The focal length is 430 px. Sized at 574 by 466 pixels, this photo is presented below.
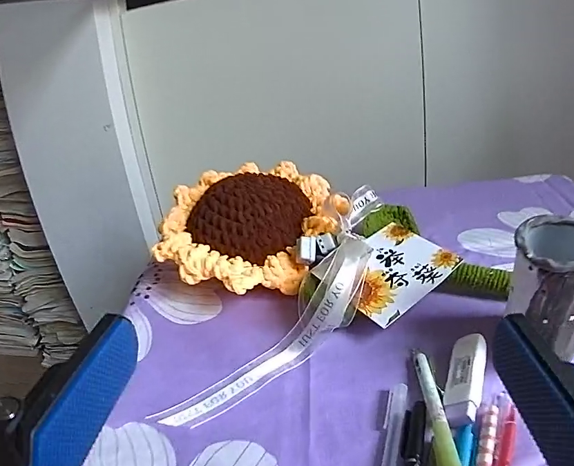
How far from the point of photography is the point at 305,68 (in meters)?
0.678

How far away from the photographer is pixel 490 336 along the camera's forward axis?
1.015ft

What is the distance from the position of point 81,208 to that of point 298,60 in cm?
48.4

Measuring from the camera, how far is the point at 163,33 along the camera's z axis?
647mm

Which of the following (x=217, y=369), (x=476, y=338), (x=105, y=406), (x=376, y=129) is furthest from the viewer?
(x=376, y=129)

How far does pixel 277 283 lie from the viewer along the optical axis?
385 mm

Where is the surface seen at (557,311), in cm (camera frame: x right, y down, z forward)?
(17.7, 5.6, 23.6)

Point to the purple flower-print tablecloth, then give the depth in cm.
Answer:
(249, 409), 28.7 cm

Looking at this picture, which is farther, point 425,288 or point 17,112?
point 17,112

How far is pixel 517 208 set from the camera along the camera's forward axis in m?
0.478

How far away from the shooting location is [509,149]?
2.441 feet

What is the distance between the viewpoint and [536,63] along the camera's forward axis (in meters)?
0.657

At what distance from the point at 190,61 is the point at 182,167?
7.76 inches

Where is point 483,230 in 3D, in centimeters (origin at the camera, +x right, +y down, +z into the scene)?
(22.3, 0.0, 44.9)

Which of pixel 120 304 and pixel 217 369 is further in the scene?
pixel 120 304

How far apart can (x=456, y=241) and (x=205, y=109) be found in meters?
0.486

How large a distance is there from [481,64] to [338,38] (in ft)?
0.876

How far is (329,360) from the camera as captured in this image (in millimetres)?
321
